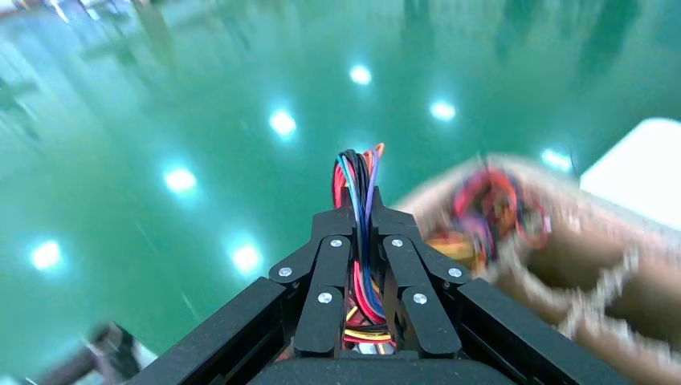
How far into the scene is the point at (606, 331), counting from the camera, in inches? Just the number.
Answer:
11.9
